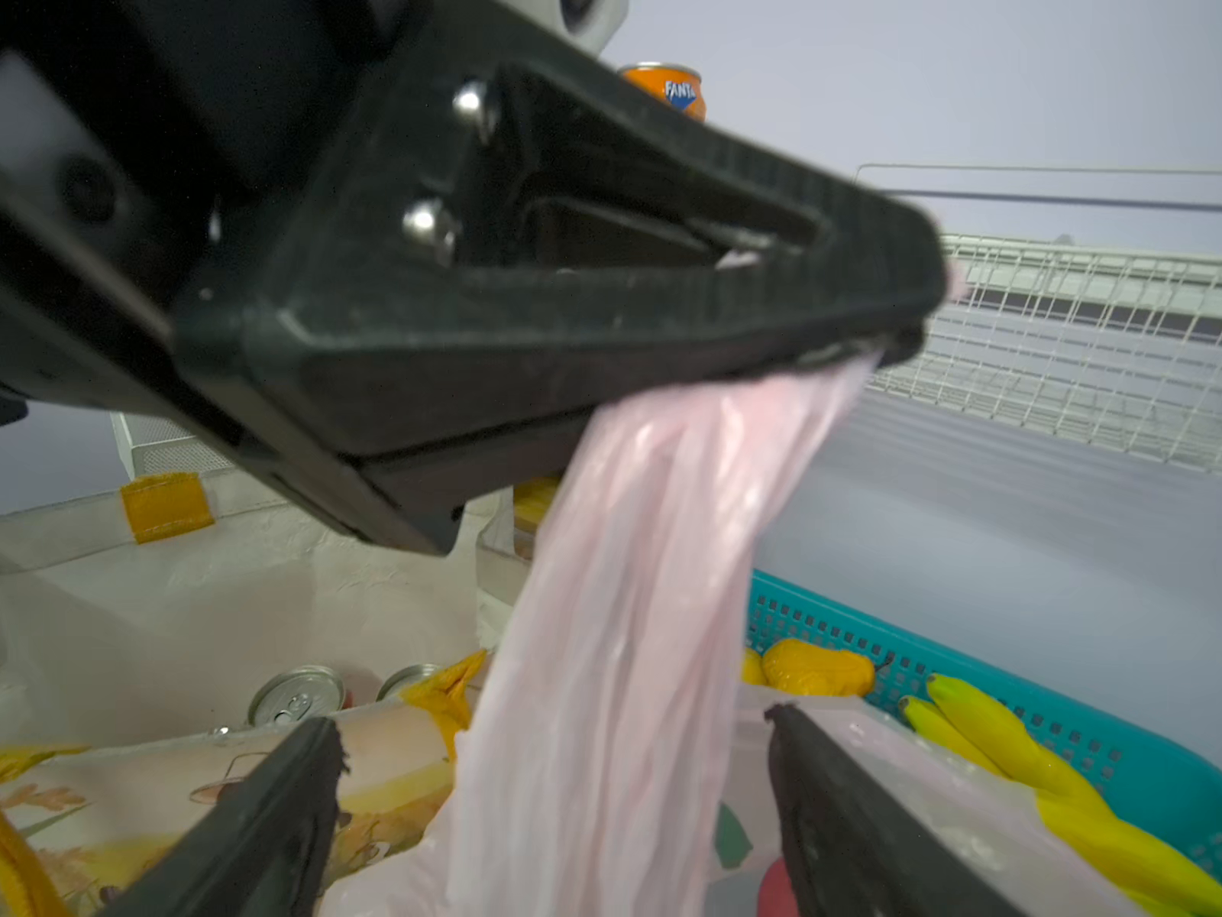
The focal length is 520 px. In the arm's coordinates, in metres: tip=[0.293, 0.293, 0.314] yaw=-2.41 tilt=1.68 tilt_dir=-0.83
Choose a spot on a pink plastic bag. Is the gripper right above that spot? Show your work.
Pink plastic bag: at (640, 578)
Where the gripper would land: (540, 738)
Error right in the picture: about 0.008 m
Error up in the picture: about -0.015 m (as if seen from straight overhead; perspective puts the point's pixel above the landing spot)
Picture right, in the arm's axes = (cos(yaw), sin(yaw)) = (cos(-2.41), sin(-2.41)) = (-0.744, -0.668)
Picture up, in the arm's axes = (-sin(yaw), cos(yaw)) = (0.668, -0.744)
Move = error right * picture right + error up * picture up = 0.008 * (-0.744, -0.668) + (-0.015) * (0.668, -0.744) = (-0.016, 0.006) m
Target = tip + move = (0.293, 0.293) + (-0.016, 0.006) = (0.277, 0.299) m
Length of the move = sqrt((-0.016)^2 + 0.006^2) = 0.017 m
Lined up (within 0.02 m)? 0.017 < 0.02, so yes
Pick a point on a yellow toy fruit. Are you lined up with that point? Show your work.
Yellow toy fruit: at (803, 670)
Where the gripper would land: (540, 738)
Error right in the picture: about 0.234 m
Error up in the picture: about 0.259 m
Picture right, in the arm's axes = (cos(yaw), sin(yaw)) = (cos(-2.41), sin(-2.41)) = (-0.744, -0.668)
Picture up, in the arm's axes = (-sin(yaw), cos(yaw)) = (0.668, -0.744)
Move = error right * picture right + error up * picture up = 0.234 * (-0.744, -0.668) + 0.259 * (0.668, -0.744) = (-0.001, -0.349) m
Target = tip + move = (0.293, 0.293) + (-0.001, -0.349) = (0.292, -0.056) m
Length of the move = sqrt((-0.001)^2 + (-0.349)^2) = 0.349 m
Lined up (within 0.02 m)? 0.349 >= 0.02, so no
